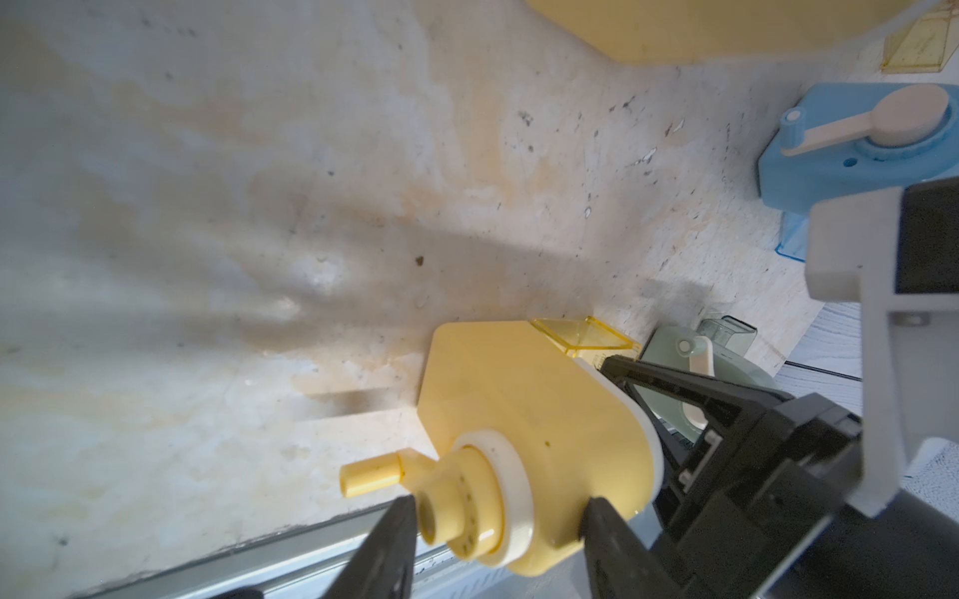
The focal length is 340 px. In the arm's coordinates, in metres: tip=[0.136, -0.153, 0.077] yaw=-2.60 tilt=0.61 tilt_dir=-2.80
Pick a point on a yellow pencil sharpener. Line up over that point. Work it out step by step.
Yellow pencil sharpener: at (530, 405)
Spot straight below the gripper: (485, 498)
Error right in the image ≈ 0.024 m
Error up in the image ≈ 0.012 m
Image right, in the arm's axes = (cos(yaw), sin(yaw)) = (cos(-2.60), sin(-2.60)) = (-0.857, -0.516)
Image up, in the arm's axes = (-sin(yaw), cos(yaw)) = (0.516, -0.857)
Move = error right · image right + error up · image up = 0.024 · (-0.857, -0.516) + 0.012 · (0.516, -0.857) = (-0.014, -0.023) m
New position = tip + move = (0.136, -0.153) + (-0.014, -0.023) = (0.122, -0.176) m
Length of the move = √((-0.014)² + (-0.023)²) = 0.027 m
Lined up already (within 0.02 m)? 0.027 ≥ 0.02, so no
